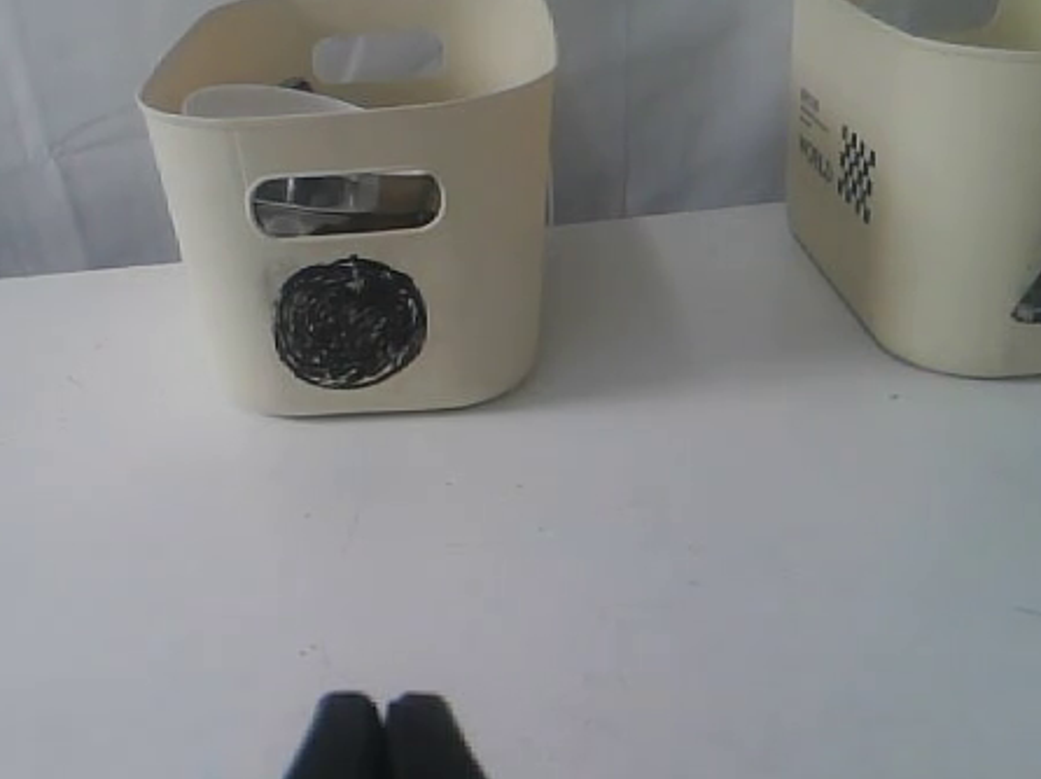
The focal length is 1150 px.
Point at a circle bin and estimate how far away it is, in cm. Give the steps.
Location: (374, 313)
Opposite edges: (170, 210), (548, 188)
Apparent size = sqrt((548 - 170)^2 + (210 - 188)^2) = 379 px
Physical size: about 15.8 cm
Distance from the camera = focal length * physical size / apparent size = 1150 * 15.8 / 379 = 47.9 cm
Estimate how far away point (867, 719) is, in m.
0.345
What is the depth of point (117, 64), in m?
0.723
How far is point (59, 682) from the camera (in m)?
0.394
